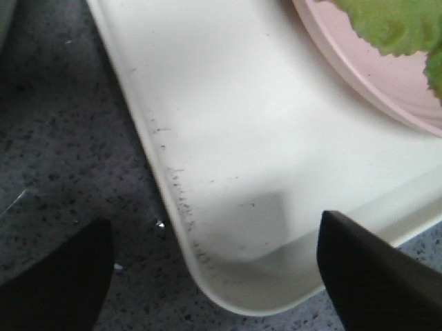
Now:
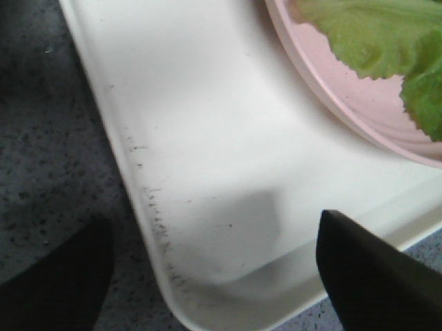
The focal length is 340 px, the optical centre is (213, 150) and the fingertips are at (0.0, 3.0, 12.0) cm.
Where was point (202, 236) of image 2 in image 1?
[225, 215]
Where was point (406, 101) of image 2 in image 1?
[430, 77]
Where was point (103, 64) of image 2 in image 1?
[125, 48]
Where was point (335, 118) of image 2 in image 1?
[359, 97]
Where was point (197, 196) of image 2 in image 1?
[219, 176]
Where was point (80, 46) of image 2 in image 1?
[102, 30]
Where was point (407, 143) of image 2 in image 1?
[432, 121]
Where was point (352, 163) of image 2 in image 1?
[373, 144]
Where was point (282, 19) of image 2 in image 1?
out of view
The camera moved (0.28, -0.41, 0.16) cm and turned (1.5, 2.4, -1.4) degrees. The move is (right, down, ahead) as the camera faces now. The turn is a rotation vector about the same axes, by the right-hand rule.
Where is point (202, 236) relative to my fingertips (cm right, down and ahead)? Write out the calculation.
Match in image 1: (225, 215)
Lens distortion: small
Corrected for the turn = (225, 215) rotated by (-1.5, -2.4, 1.4) degrees = (209, 224)
Shift in y = 224 − 236 = -12 px
Pixels from centre = 224 − 150 = 74 px
Depth = (focal length × move down − pixels from centre × move ahead) ÷ shift = (340 × (-0.41) − 74 × 0.16) ÷ (-12) = (-139.4 − 11.84) ÷ (-12) = -151.24 ÷ (-12) = 12.6 cm
Right of the camera = (x − centre x) × depth ÷ focal length = (202 − 213) × 12.6 ÷ 340 = -0.4 cm
Down from the camera = (y − centre y) × depth ÷ focal length = (236 − 150) × 12.6 ÷ 340 = 3.2 cm
Offset = (right, down, depth) − fingertips = (-0.4, 3.2, 12.6) − (0.0, 3.0, 12.0) = (-0.4, 0.2, 0.6) cm
Between the fingers? yes
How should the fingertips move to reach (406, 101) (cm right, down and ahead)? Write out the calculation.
Match in image 1: (430, 77)
Lens distortion: small
Corrected for the turn = (430, 77) rotated by (-1.5, -2.4, 1.4) degrees = (411, 93)
Shift in y = 93 − 101 = -8 px, too small to triangulate
Depth by eye ≈ 16.1 cm
Right of the camera = (x − centre x) × depth ÷ focal length = (406 − 213) × 16.1 ÷ 340 = 9.1 cm
Down from the camera = (y − centre y) × depth ÷ focal length = (101 − 150) × 16.1 ÷ 340 = -2.3 cm
Offset = (right, down, depth) − fingertips = (9.1, -2.3, 16.1) − (0.0, 3.0, 12.0) = (9.1, -5.3, 4.1) cm
Between the fingers? no
